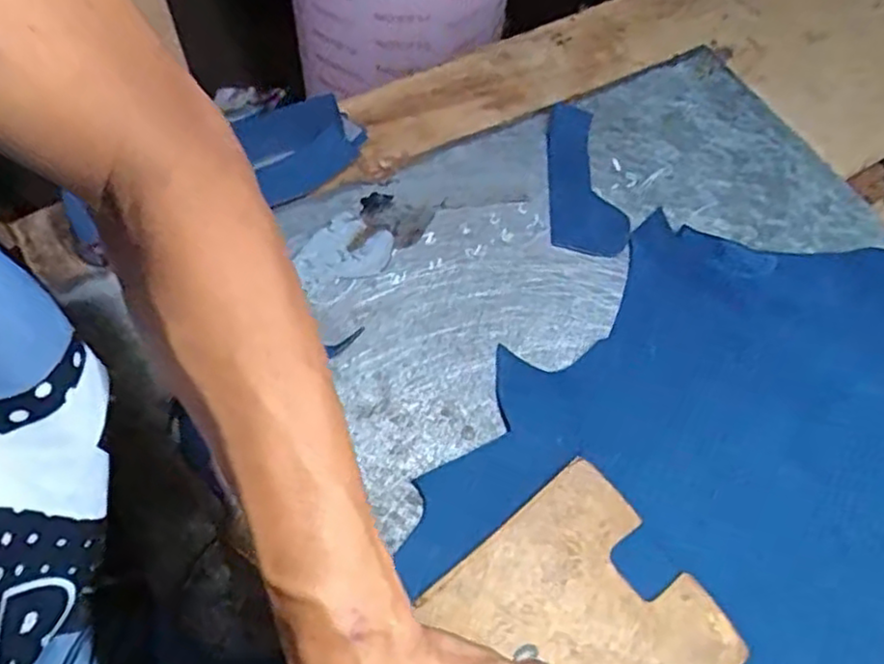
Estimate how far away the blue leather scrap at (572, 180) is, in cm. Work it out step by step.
Endpoints: (585, 110), (591, 255)
Physical size ≈ 12.1 cm
Size in the image = sqrt((591 - 585)^2 + (255 - 110)^2) = 145 px
Focal length ≈ 690 px
Distance from the camera = focal length * physical size / size in the image = 690 * 12.1 / 145 = 57.6 cm
